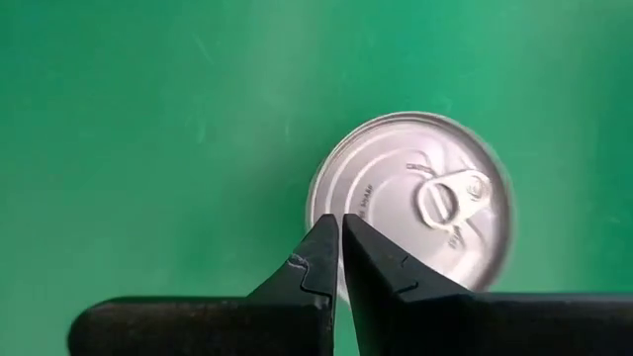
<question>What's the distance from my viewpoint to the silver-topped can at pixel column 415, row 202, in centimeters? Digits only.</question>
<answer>12.8</answer>
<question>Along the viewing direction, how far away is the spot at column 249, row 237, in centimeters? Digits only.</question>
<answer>15.2</answer>
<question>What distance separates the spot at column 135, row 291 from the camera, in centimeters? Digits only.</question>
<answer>14.5</answer>
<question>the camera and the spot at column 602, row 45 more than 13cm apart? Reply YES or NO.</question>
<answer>YES</answer>
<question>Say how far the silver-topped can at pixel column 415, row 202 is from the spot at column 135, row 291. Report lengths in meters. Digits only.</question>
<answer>0.130</answer>
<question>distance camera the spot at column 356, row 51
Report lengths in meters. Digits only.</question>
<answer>0.165</answer>
